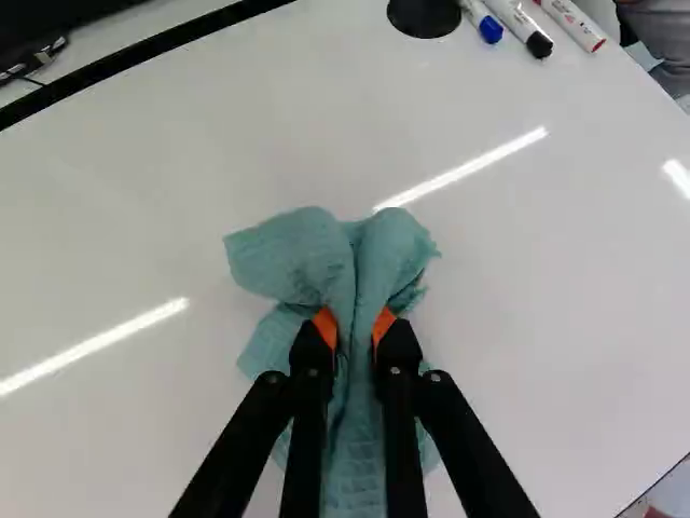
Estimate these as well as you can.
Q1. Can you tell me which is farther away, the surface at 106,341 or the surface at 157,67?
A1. the surface at 157,67

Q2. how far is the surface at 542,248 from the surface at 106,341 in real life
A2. 384 millimeters

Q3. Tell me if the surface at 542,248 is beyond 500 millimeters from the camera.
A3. no

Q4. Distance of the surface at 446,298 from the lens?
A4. 220 millimeters

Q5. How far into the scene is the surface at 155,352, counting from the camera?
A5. 209 millimeters

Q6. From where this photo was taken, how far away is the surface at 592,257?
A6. 228 millimeters

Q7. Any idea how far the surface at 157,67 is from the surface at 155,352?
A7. 314 millimeters

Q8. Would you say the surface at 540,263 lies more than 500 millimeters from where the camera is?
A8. no

